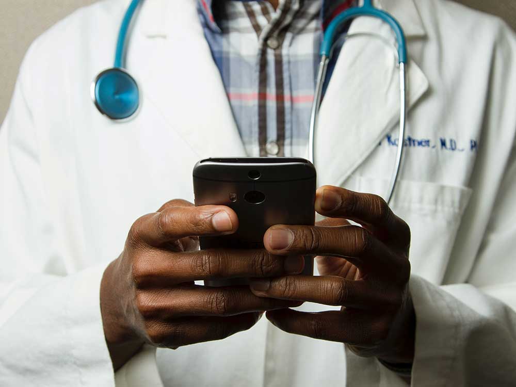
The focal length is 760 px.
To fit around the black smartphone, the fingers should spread 2.7in.
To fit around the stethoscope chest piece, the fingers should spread 1.8in.
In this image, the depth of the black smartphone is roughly 17.5in.
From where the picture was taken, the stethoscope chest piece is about 25.2in away.
